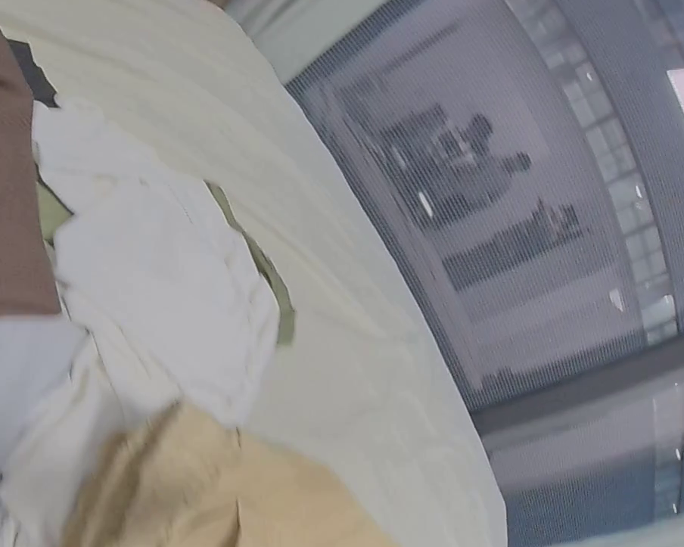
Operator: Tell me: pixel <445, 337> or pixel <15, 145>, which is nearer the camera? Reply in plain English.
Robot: Looking at pixel <445, 337> and pixel <15, 145>, what sits nearer the lens is pixel <15, 145>.
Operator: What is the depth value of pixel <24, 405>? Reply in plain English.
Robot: In this image, the depth of pixel <24, 405> is roughly 4.6 inches.
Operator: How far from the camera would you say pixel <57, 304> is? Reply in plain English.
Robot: The distance between the lens and pixel <57, 304> is 5.9 inches.
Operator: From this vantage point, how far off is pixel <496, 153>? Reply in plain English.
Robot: The range from the camera to pixel <496, 153> is 44.4 inches.
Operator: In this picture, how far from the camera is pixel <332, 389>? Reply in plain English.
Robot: The estimated depth of pixel <332, 389> from the camera is 16.3 inches.
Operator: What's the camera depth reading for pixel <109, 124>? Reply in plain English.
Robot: Relative to the camera, pixel <109, 124> sits at a depth of 10.2 inches.
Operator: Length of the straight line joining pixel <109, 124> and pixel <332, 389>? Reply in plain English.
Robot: Between pixel <109, 124> and pixel <332, 389>, the distance is 12.9 inches.
